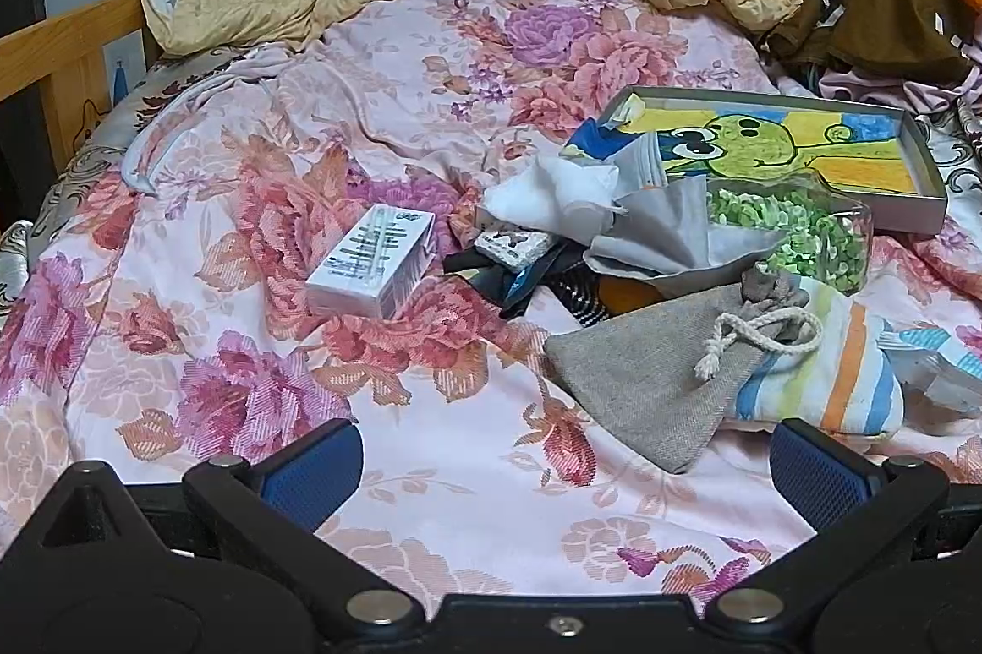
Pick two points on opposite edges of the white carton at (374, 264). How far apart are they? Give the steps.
Real span ~ 6.3 cm
Edges: (342, 238), (410, 293)
Span in the image = sqrt((410 - 342)**2 + (293 - 238)**2) = 87 px
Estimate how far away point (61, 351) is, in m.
0.26
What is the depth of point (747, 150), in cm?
67.7
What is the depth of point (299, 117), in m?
0.54
